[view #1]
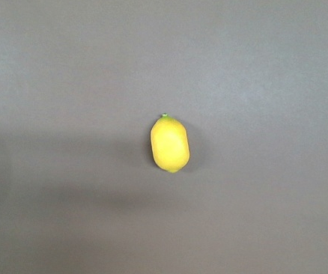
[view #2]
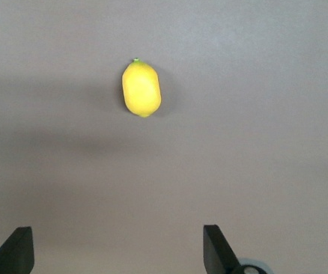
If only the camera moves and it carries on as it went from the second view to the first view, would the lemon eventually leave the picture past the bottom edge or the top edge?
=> The bottom edge.
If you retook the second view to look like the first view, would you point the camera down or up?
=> Up.
